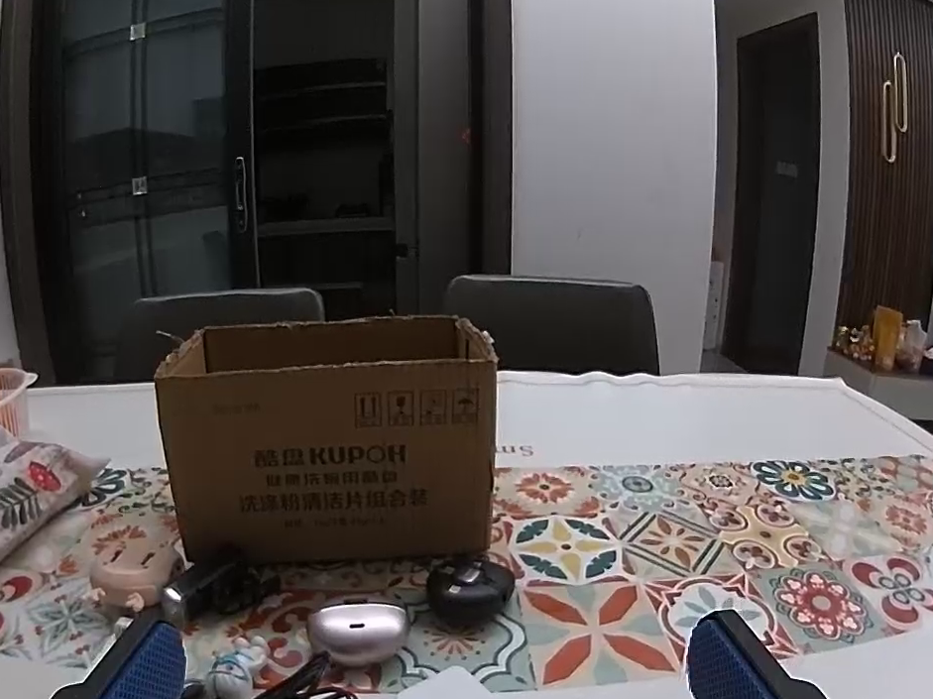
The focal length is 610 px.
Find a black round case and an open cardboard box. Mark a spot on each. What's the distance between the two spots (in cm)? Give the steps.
Black round case: pixel (474, 592), depth ≈ 37.8 cm
Open cardboard box: pixel (323, 441), depth ≈ 39.6 cm
Offset in the image plane ≈ 13.6 cm
Depth offset = 39.6 - 37.8 = 1.8 cm
Total distance = √(offset in the image plane² + depth offset²) = √(13.6² + 1.8²) = 13.7 cm
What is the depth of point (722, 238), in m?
3.479
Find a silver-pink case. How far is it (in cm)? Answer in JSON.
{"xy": [355, 625], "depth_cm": 34.4}
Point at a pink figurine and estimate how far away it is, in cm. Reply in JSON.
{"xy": [131, 569], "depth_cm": 37.3}
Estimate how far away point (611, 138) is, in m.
1.461
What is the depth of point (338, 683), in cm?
33.5
